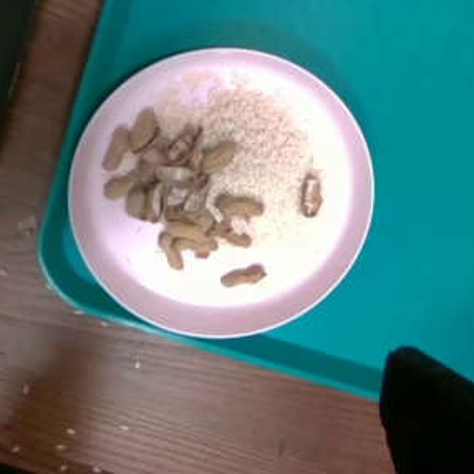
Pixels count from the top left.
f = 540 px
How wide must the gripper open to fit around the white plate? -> 0.187 m
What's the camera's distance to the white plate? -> 0.364 m
